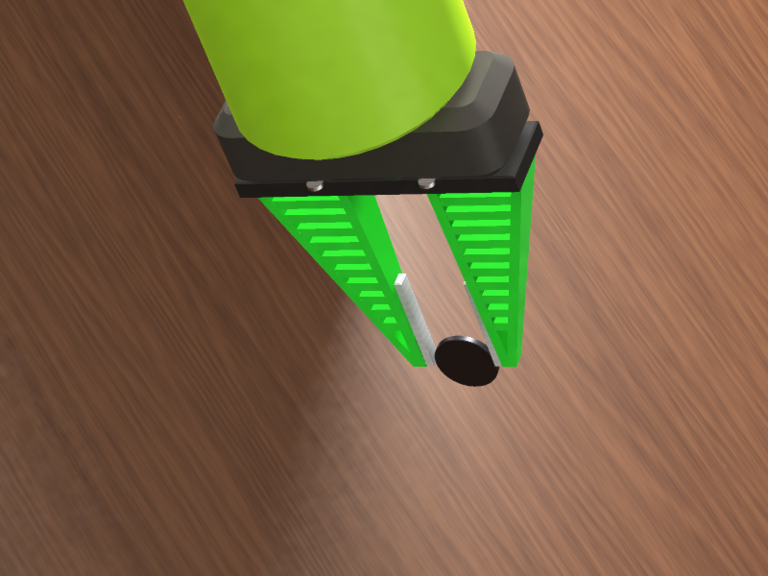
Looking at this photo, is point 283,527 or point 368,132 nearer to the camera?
point 368,132

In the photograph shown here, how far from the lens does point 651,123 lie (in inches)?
79.92

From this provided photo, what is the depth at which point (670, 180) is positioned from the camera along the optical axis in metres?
2.01

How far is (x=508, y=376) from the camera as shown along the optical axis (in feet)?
6.31

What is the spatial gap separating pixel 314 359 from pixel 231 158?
103.3 cm

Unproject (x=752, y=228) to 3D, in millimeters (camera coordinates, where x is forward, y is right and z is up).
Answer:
(2010, 235, 38)

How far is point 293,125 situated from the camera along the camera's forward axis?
0.83 m

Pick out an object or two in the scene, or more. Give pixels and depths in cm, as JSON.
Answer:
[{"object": "coin", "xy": [466, 361], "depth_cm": 92.2}]

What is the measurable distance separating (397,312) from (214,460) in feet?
3.13

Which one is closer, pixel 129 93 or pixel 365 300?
pixel 365 300

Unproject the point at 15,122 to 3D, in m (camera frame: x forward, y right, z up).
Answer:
(1.932, -0.225, 0.101)

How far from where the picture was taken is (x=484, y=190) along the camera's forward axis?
0.85m

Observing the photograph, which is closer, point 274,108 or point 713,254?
point 274,108

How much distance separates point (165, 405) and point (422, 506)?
6.45 inches

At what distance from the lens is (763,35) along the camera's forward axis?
6.826 feet

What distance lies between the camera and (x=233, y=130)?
86.4 centimetres

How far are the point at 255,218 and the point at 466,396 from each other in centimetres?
17.0

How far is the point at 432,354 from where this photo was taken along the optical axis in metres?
0.92
